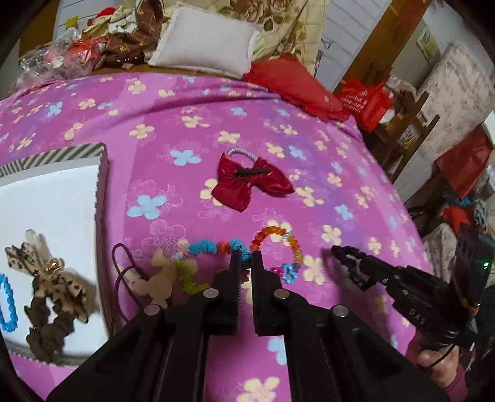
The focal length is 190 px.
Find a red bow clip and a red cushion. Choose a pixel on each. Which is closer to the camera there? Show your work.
Red bow clip: at (236, 180), depth ≈ 23.0 cm
Red cushion: at (287, 79), depth ≈ 54.8 cm
Depths: 23.0 < 54.8
Answer: red bow clip
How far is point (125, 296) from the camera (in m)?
0.131
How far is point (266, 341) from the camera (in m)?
0.152
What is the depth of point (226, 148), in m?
0.289
